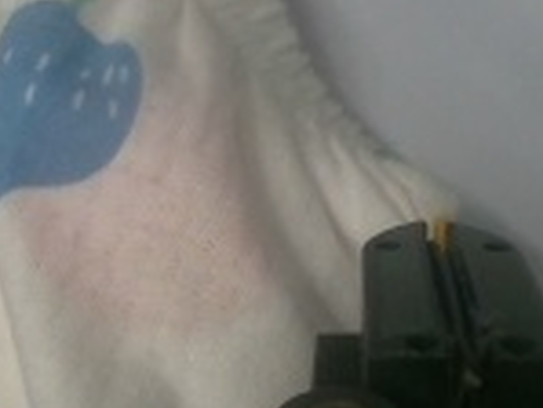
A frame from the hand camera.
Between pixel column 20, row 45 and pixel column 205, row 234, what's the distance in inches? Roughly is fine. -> ~2 inches
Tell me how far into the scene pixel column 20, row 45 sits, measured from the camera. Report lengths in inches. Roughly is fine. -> ~5 inches
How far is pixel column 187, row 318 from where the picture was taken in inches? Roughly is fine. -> ~4 inches
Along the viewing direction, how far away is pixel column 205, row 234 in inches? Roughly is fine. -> ~4 inches
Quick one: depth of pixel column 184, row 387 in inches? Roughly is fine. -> ~4 inches
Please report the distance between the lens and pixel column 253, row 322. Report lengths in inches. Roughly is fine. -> ~4 inches
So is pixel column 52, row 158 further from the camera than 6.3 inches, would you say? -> No
